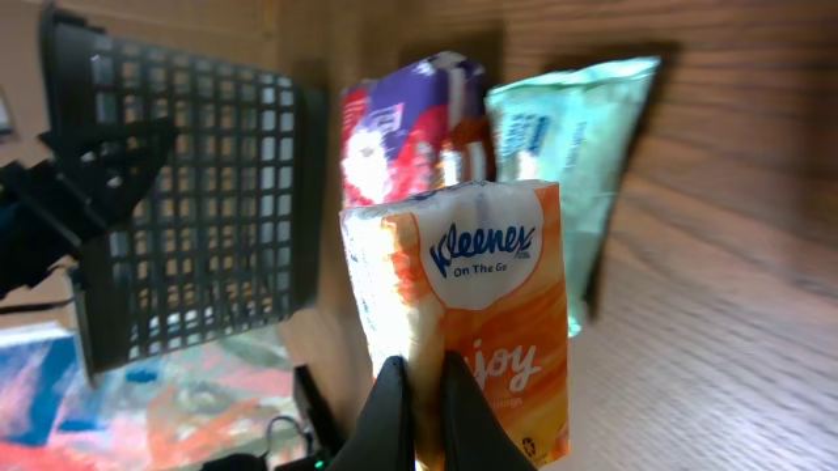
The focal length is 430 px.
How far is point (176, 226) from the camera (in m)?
0.483
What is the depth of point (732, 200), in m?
0.156
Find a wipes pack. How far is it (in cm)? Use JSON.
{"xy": [455, 261], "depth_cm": 9.1}
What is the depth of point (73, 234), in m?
0.283
